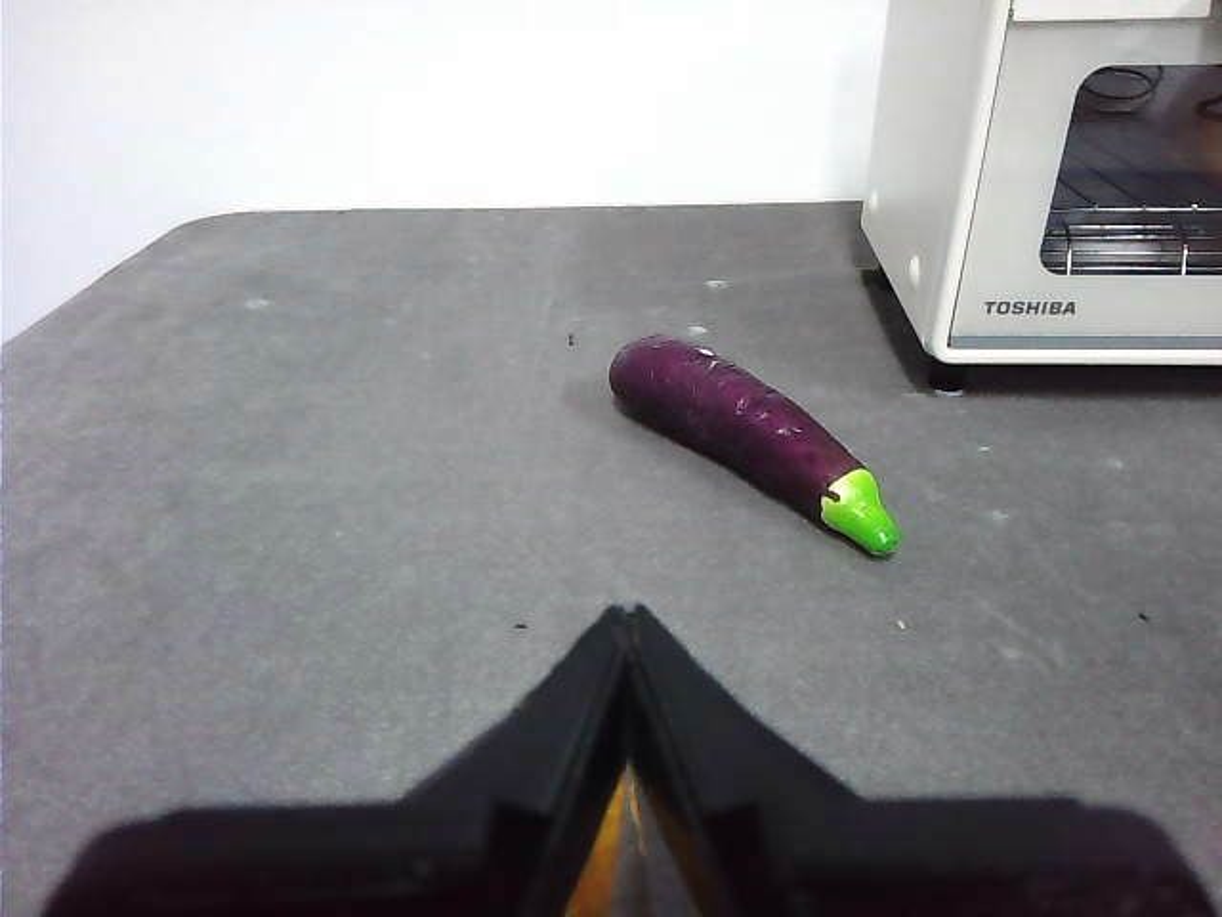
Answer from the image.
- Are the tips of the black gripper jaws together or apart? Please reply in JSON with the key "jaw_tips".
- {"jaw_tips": "together"}
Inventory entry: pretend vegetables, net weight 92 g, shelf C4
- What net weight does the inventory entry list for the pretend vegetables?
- 92 g
- Is the eggplant seen at (736,413) more than 5.4 centimetres in width? Answer yes or no.
- no
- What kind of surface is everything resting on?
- Everything rests on a flat, grey tabletop with a few small specks and marks on it.
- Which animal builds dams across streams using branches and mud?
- The beaver
- The eggplant seen at (736,413) from the oven seen at (955,191), distance?
- roughly 14.1 centimetres
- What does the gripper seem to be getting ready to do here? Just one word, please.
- Grasping
